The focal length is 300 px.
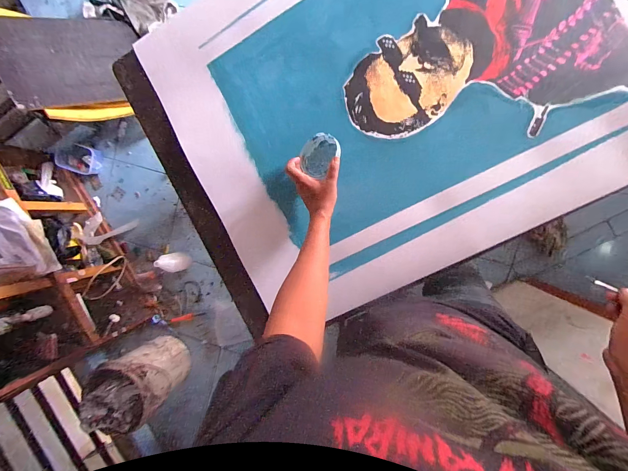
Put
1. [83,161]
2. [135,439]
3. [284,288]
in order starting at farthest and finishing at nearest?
[135,439] → [83,161] → [284,288]

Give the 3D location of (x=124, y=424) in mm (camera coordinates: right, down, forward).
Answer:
(-793, 791, 1241)

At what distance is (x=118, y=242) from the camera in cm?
153.5

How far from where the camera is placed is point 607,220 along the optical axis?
119.4cm

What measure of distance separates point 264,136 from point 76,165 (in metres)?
1.230

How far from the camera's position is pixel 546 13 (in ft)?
1.843

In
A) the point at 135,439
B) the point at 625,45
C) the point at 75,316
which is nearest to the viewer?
the point at 625,45

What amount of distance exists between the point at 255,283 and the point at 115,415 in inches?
43.04

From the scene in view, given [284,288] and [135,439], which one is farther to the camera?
[135,439]

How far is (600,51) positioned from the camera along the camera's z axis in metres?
0.551

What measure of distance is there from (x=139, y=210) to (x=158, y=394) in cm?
90.6

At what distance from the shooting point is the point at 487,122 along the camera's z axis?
23.32 inches

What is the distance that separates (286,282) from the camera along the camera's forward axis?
483 mm

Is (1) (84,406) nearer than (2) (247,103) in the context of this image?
No

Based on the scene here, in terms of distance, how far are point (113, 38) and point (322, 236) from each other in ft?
4.962

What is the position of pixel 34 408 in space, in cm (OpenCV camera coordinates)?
(-138.9, 86.3, 147.8)

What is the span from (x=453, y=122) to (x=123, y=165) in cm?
152.8

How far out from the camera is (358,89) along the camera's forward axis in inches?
24.56

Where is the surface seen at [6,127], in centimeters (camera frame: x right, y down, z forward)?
(-146.4, -51.7, 141.5)

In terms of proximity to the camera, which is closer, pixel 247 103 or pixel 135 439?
pixel 247 103

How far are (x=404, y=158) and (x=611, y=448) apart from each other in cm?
52.5

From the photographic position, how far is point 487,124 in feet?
1.946

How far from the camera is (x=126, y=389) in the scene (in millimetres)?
1261
